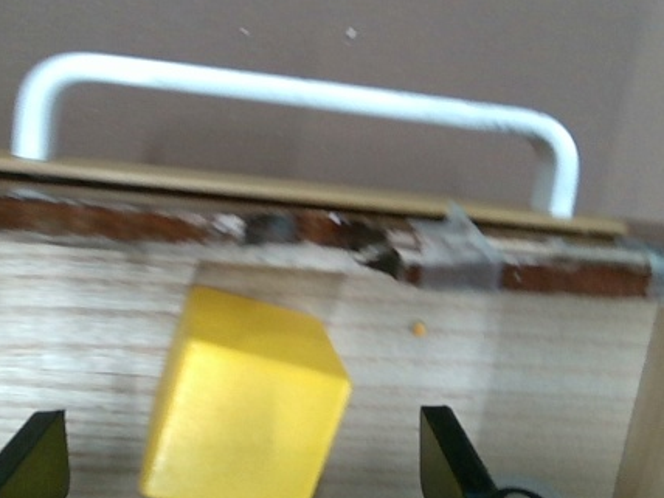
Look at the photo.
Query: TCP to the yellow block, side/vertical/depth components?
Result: 0.003 m to the right, then 0.008 m up, then 0.004 m forward
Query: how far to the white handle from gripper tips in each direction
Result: 0.096 m to the right, then 0.063 m up, then 0.028 m forward
